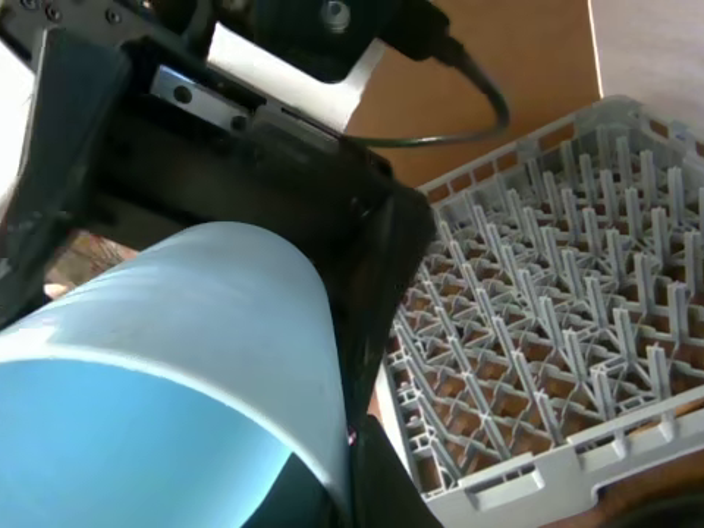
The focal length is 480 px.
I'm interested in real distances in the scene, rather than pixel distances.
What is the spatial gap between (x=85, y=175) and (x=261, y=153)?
5.3 cm

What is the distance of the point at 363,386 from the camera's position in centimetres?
12.2

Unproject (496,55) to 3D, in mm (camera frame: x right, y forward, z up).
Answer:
(251, 825, 363)

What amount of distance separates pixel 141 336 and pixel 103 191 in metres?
0.111

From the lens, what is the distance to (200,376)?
62 millimetres

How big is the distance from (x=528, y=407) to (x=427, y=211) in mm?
420

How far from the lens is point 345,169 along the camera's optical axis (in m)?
0.157

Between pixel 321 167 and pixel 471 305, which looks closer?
pixel 321 167

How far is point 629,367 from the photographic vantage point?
1.639ft

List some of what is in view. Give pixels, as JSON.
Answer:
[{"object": "cup", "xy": [143, 382]}]

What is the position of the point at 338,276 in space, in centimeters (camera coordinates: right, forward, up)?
(-0.5, 17.3, -0.5)

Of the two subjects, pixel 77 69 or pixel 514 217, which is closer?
pixel 77 69

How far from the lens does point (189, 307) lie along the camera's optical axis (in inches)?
3.18

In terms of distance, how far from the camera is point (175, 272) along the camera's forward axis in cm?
9.6

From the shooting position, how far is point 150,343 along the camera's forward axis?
0.066m

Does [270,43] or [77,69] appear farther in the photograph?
[270,43]

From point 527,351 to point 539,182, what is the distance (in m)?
0.297

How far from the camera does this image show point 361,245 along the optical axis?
0.544 feet
